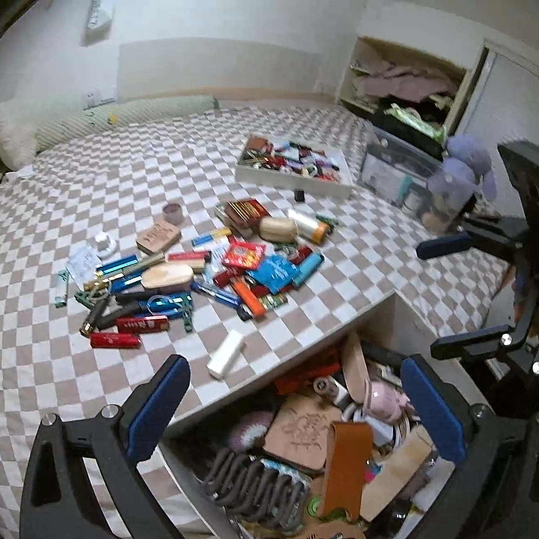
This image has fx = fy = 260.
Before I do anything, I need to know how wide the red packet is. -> 6.9 centimeters
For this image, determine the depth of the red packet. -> 42.7 centimeters
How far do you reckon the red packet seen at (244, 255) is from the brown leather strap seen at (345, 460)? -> 34.3 centimeters
